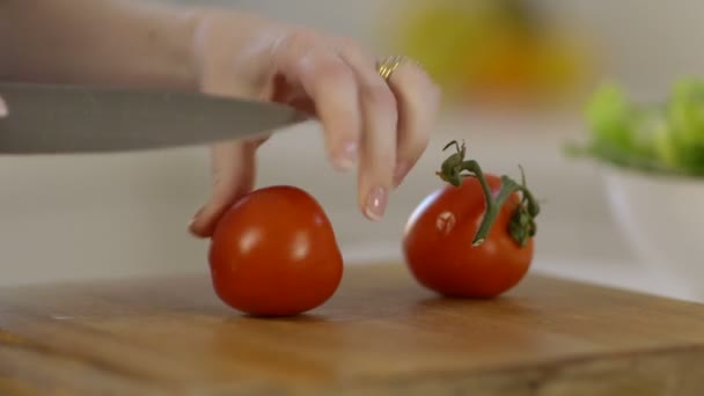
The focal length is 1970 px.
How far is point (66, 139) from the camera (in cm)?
90.3
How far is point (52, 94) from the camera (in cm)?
89.8
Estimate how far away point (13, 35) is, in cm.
115.7
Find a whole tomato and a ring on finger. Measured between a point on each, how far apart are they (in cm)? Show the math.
Whole tomato: pixel (471, 233), depth ≈ 98.3 cm
Ring on finger: pixel (391, 65), depth ≈ 96.4 cm
Offset in the image plane ≈ 9.2 cm
Depth offset = 98.3 − 96.4 = 1.9 cm
Distance = √(offset in the image plane² + depth offset²) = √(9.2² + 1.9²) = 9.4 cm
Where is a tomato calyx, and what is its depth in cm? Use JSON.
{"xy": [493, 204], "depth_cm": 96.4}
